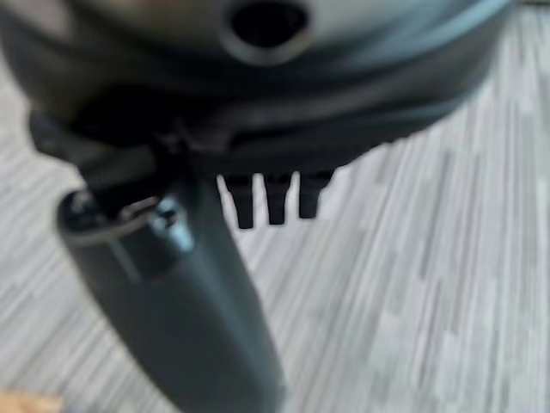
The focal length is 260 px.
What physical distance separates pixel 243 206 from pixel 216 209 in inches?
2.04

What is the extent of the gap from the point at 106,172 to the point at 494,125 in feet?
3.36

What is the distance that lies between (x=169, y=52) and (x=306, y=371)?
0.59 m

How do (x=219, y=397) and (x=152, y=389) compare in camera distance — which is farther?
(x=152, y=389)

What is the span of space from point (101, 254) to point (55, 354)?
82.2 cm

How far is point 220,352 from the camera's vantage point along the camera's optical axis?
87 millimetres

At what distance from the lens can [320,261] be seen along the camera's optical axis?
0.64 metres

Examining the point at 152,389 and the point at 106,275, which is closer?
the point at 106,275

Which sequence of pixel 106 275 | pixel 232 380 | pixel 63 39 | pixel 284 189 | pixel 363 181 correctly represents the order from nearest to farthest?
pixel 63 39 < pixel 106 275 < pixel 232 380 < pixel 284 189 < pixel 363 181

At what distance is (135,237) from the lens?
6.2 centimetres

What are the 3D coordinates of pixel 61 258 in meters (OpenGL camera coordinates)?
(-0.646, -0.125, -0.792)

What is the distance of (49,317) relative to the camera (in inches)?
27.25

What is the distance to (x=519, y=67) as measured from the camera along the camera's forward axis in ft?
2.81

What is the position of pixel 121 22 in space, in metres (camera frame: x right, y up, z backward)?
(-0.026, 0.033, -0.044)

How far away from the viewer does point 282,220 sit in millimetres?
144

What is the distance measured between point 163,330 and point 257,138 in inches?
2.42

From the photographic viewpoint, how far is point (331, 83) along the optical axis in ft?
0.17

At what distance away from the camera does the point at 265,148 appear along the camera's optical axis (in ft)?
0.20

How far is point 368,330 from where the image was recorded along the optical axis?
0.54 metres

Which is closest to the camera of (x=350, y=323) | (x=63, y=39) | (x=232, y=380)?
(x=63, y=39)

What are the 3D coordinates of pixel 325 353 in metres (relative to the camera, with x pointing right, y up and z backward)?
(0.105, -0.278, -0.533)

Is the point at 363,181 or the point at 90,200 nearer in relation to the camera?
the point at 90,200

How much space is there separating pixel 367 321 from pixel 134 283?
1.883 ft
